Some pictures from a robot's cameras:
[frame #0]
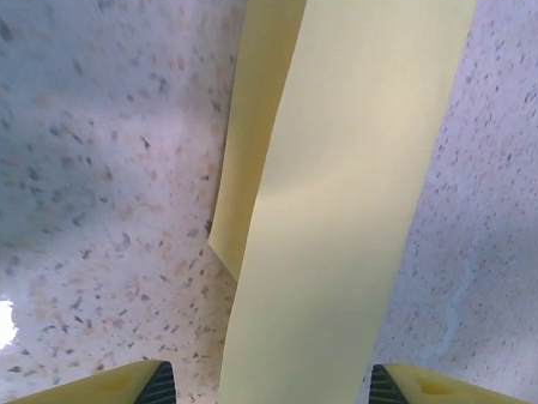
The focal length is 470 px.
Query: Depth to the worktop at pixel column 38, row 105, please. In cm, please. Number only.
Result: 10.2
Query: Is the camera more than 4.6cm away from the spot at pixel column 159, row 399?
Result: yes
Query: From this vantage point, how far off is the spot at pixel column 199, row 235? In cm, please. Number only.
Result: 14.1
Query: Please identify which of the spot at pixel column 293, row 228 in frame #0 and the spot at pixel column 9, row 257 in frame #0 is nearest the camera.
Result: spot at pixel column 9, row 257 in frame #0
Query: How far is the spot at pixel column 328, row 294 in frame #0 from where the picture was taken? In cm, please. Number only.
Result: 17.3
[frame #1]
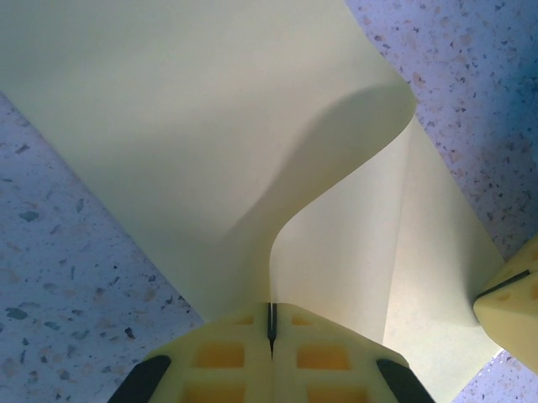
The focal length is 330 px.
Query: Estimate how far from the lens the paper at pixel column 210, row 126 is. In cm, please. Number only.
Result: 9.6
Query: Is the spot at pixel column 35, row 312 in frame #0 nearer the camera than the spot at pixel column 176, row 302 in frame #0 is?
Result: yes
